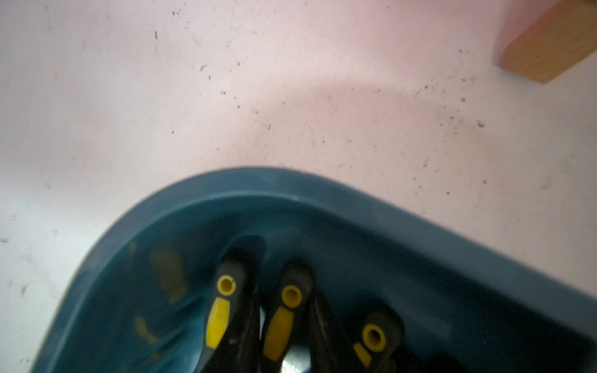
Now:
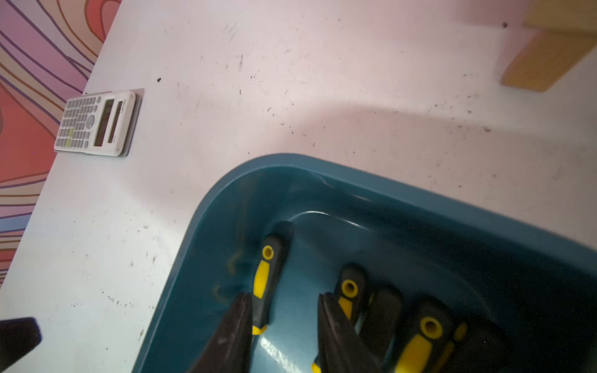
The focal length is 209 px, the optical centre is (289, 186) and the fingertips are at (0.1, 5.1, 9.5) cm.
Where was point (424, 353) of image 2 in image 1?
out of view
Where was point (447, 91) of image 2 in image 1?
[440, 69]
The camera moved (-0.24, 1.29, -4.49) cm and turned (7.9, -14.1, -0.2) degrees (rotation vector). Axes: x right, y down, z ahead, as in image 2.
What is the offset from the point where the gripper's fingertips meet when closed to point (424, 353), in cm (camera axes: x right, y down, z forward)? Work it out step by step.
Match in image 1: out of view, so can't triangulate
Estimated depth ≈ 10.4 cm
Right of the camera ≈ 6.8 cm
Down from the camera ≈ 7.8 cm
Offset = (right, down, depth) − fingertips = (6.8, 7.8, 10.4) − (0.1, 5.1, 9.5) = (6.7, 2.7, 0.9) cm
Is that point where the fingertips would close? no
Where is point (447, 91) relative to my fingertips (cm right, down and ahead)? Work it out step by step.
Match in image 1: (440, 69)
Lens distortion: small
Corrected for the turn = (440, 69) rotated by (-7.9, 14.1, 0.2) degrees = (521, 82)
Shift in x = 521 − 447 = 74 px
Pixels from centre = 521 − 289 = 232 px
Depth = (focal length × move right − pixels from centre × move ahead) / shift = (209 × (-0.24) − 232 × (-4.49)) / 74 = (-50.16 − (-1041.68)) / 74 = 991.52 / 74 = 13.4 cm
Right of the camera ≈ 10.2 cm
Down from the camera ≈ -5.7 cm
Offset = (right, down, depth) − fingertips = (10.2, -5.7, 13.4) − (0.1, 5.1, 9.5) = (10.1, -10.8, 3.9) cm
Is that point where the fingertips would close? no
